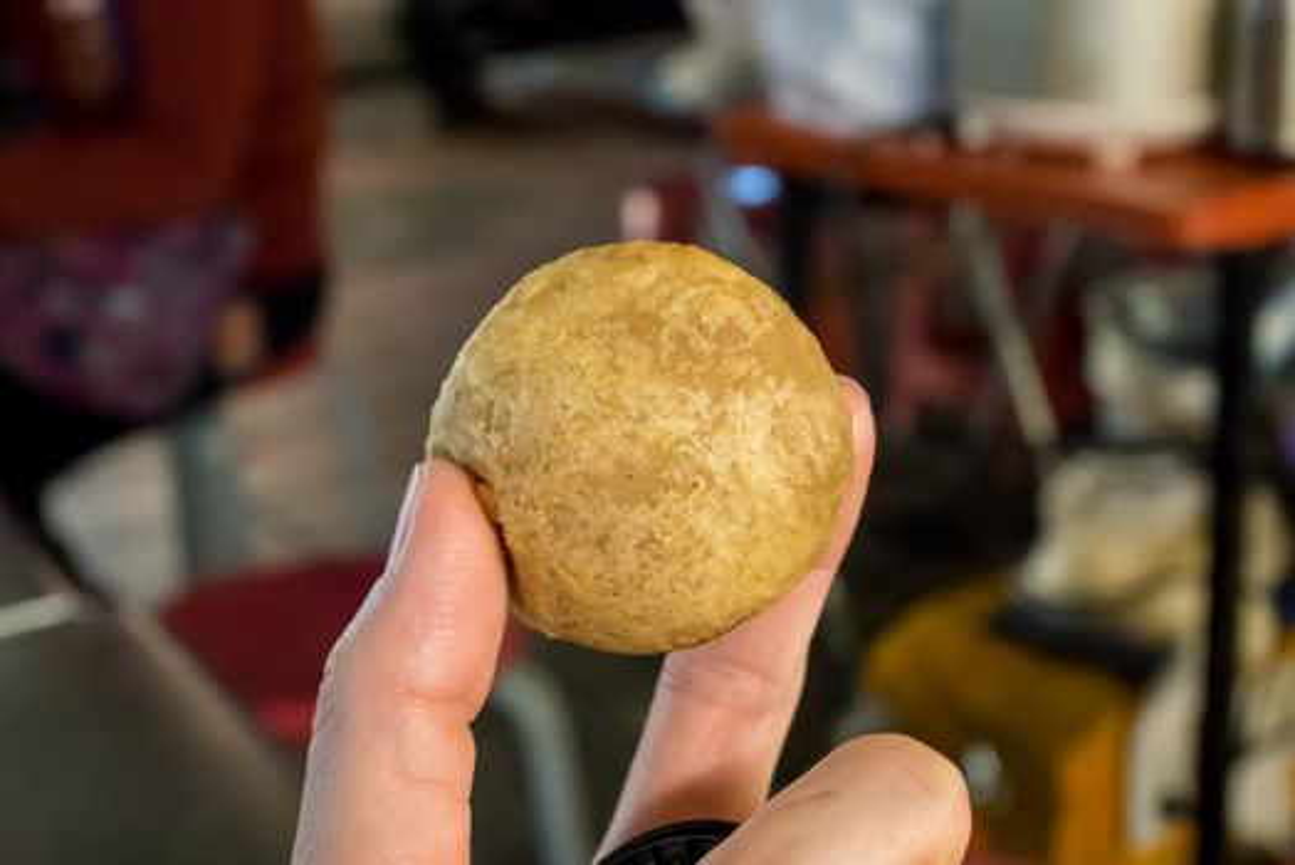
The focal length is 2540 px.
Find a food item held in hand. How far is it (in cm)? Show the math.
Location: (646, 446)
Edges: (542, 268), (750, 614)
Apparent size = sqrt((750 - 542)^2 + (614 - 268)^2) = 404 px
Real size ≈ 4.6 cm
Depth = focal length * real size / apparent size = 2540 * 4.6 / 404 = 28.9 cm
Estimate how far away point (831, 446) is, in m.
0.297
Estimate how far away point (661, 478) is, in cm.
28.6
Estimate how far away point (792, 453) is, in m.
0.292
